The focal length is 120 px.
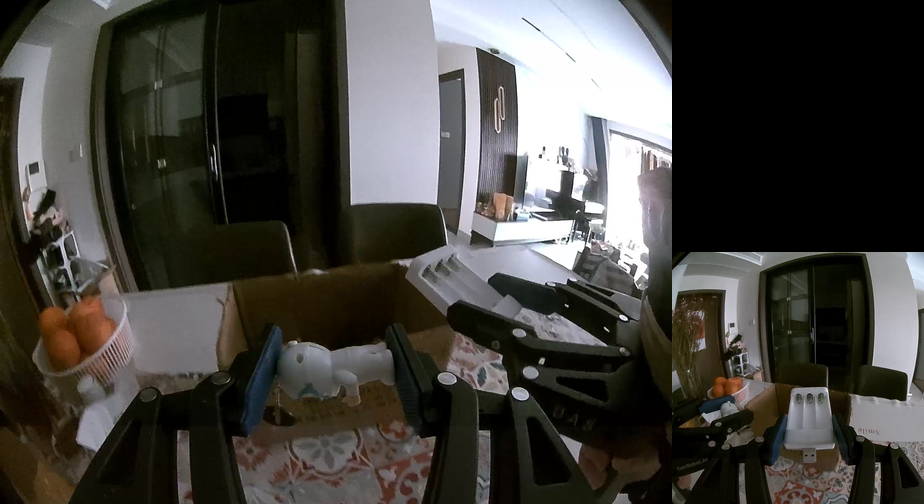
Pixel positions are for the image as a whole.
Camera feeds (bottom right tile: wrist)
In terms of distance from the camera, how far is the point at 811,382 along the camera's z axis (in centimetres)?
70.5

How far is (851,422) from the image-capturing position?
378mm

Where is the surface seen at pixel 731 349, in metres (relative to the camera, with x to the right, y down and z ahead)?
(-1.103, -0.485, 1.723)

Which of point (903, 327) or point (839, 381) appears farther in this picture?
point (839, 381)

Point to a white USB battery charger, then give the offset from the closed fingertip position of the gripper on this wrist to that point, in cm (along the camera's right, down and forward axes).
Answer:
(810,419), offset (-0.1, -0.3, -1.0)

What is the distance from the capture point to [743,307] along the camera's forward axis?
64.21 inches

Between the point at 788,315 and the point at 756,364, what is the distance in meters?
0.937

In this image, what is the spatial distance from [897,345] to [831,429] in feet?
4.662

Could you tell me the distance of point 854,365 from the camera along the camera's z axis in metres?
1.472

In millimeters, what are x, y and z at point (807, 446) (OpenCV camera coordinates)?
(7, 59, 91)

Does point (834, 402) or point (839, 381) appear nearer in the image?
point (834, 402)

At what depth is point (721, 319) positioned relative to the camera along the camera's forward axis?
1.503m

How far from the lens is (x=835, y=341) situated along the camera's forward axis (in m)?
1.447

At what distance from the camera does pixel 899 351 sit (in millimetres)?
955

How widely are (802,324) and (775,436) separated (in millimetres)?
1587

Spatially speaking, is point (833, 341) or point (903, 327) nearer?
point (903, 327)

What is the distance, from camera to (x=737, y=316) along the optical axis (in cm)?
175.1

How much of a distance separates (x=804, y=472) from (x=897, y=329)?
1476 mm
